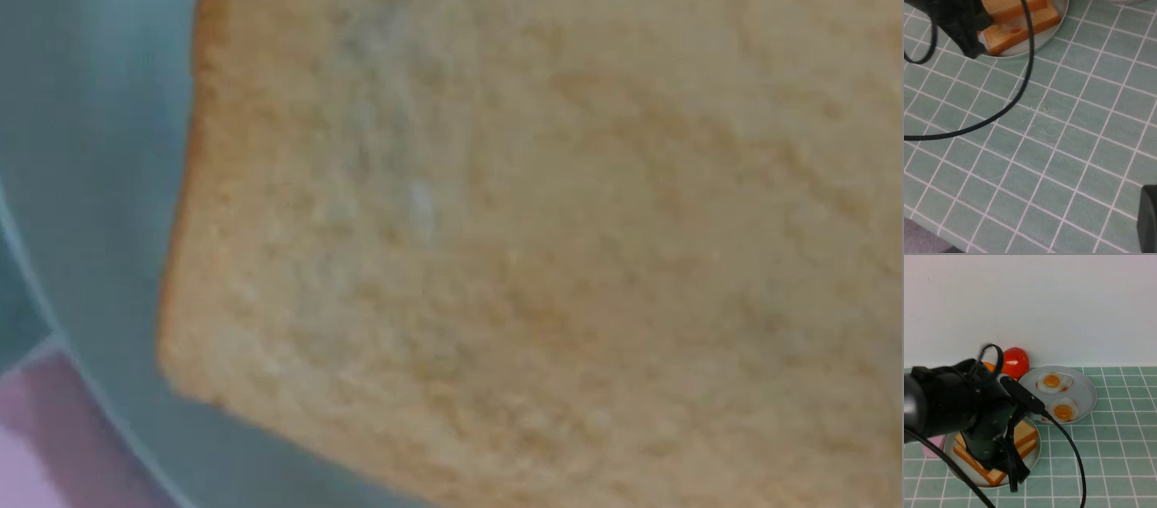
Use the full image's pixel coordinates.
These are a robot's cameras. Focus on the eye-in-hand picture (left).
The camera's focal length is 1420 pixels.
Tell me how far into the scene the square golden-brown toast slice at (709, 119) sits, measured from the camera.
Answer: 12.0 centimetres.
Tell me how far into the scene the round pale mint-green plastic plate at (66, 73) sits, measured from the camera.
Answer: 19.7 centimetres.
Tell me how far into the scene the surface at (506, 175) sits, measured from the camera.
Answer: 13.0 centimetres.
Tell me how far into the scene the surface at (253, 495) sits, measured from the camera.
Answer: 19.3 centimetres.
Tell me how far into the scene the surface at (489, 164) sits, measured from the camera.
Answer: 13.0 centimetres.
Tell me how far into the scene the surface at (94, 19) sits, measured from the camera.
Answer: 19.8 centimetres.
